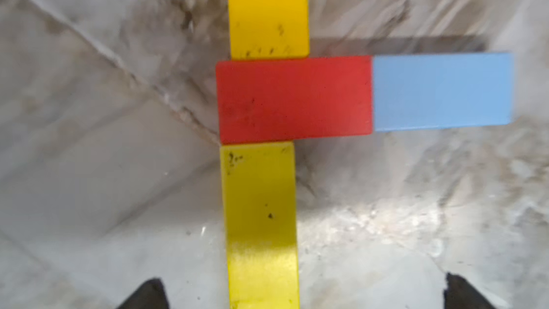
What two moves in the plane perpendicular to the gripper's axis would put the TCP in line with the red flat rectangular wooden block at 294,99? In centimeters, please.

0.4cm left / 3.2cm up

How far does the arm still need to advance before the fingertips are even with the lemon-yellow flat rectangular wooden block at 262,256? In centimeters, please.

3.4cm

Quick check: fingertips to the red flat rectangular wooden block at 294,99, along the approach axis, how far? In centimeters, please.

5.6cm

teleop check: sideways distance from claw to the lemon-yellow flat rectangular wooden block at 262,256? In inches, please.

0.7in left

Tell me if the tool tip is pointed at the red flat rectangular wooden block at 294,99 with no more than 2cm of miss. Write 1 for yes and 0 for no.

0

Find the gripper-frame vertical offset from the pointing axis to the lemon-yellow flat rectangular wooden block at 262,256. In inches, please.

1.0in down

